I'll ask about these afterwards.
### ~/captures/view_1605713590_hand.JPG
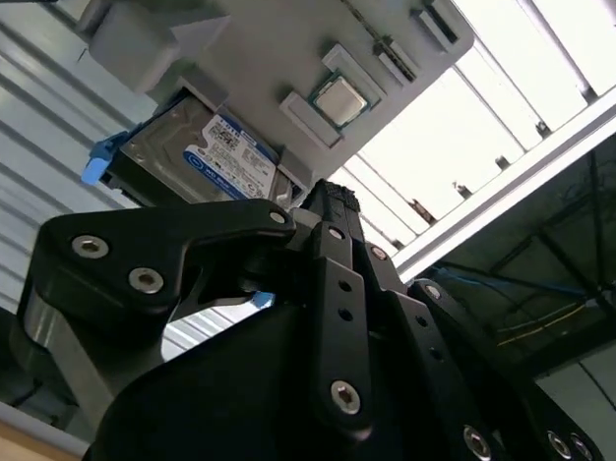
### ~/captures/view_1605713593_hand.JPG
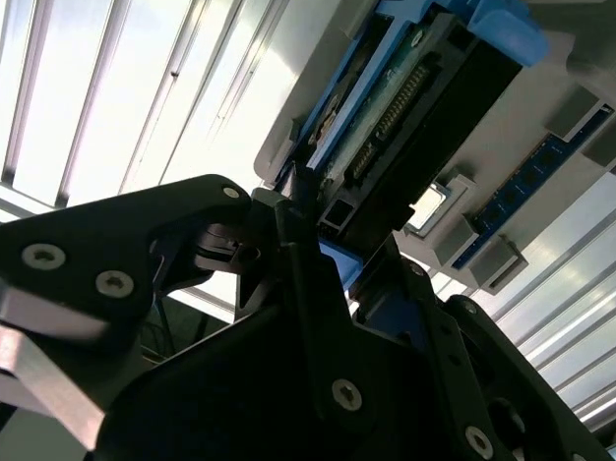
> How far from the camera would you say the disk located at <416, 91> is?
Roughly 105 millimeters from the viewpoint.
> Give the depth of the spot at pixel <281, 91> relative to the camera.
249 millimeters.
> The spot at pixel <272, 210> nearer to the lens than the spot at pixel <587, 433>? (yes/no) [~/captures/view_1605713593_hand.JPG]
no
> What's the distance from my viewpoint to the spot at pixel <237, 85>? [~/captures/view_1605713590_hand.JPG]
That's 305 millimeters.
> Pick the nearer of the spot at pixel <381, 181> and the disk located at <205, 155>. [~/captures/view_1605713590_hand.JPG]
Closer: the disk located at <205, 155>
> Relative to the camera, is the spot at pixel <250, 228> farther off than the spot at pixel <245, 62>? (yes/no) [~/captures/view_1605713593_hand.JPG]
no
